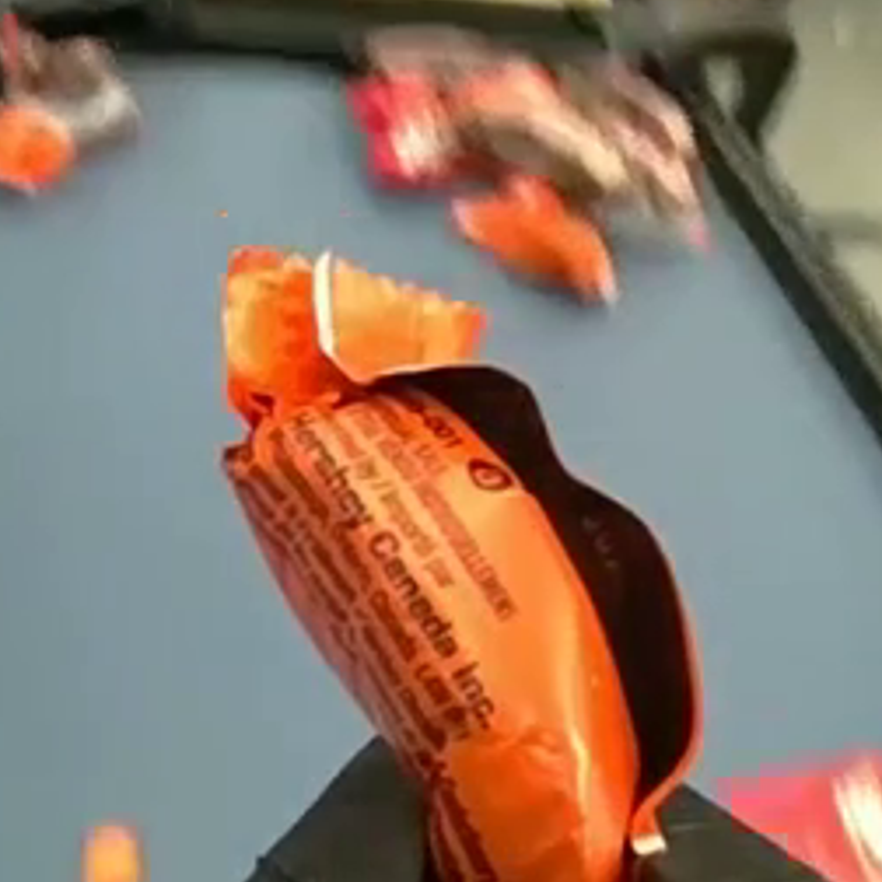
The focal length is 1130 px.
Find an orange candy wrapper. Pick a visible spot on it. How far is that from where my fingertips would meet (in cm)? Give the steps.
Where the fingertips would meet: pixel (512, 764), depth ~ 10.9 cm
Orange candy wrapper: pixel (477, 586), depth ~ 9.1 cm
Forward = object depth - fingertip depth = 9.1 - 10.9 = -1.8 cm
Right of the fingertips ~ -0.5 cm
Down from the fingertips ~ -1.7 cm
Straight-line distance = sqrt(forward**2 + right**2 + down**2) = sqrt((-1.8)**2 + (-0.5)**2 + (-1.7)**2) = 2.5 cm
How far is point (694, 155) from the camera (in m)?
0.60
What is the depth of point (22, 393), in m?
0.41
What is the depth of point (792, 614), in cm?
42.5
